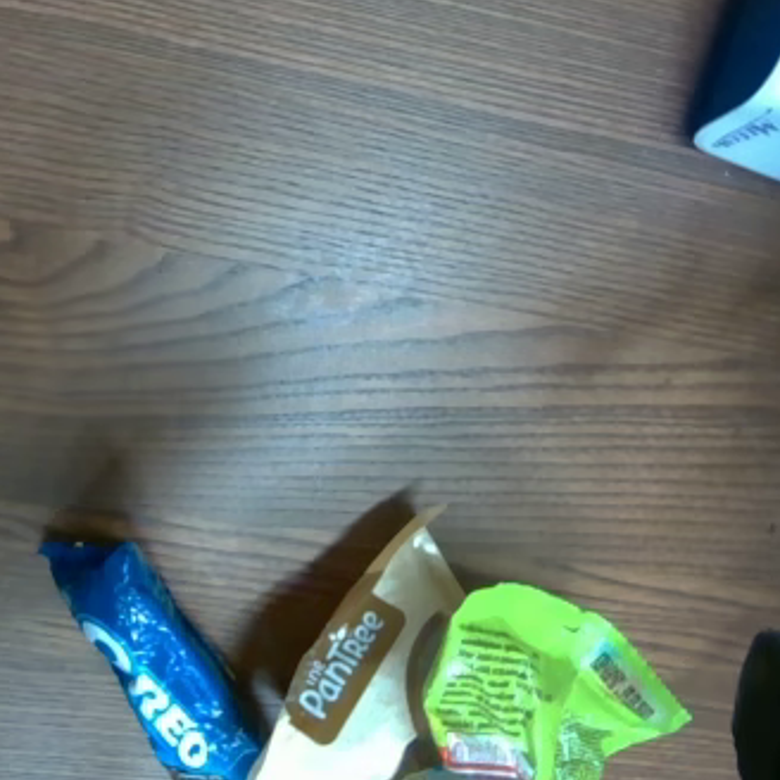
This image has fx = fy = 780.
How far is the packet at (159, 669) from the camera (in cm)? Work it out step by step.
Actual span ~ 3.9 cm
Endpoints: (123, 691), (205, 643)
Span in the image = sqrt((205 - 123)**2 + (691 - 643)**2) = 95 px
Depth = focal length * actual span / span in the image = 780 * 3.9 / 95 = 32.0 cm
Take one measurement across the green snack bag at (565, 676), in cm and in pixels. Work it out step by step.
Actual span ~ 7.8 cm
Endpoints: (517, 776), (595, 616)
Span in the image = sqrt((595 - 517)**2 + (776 - 616)**2) = 178 px
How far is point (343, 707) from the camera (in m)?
0.336
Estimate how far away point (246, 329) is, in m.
0.358
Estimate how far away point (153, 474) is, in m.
0.359
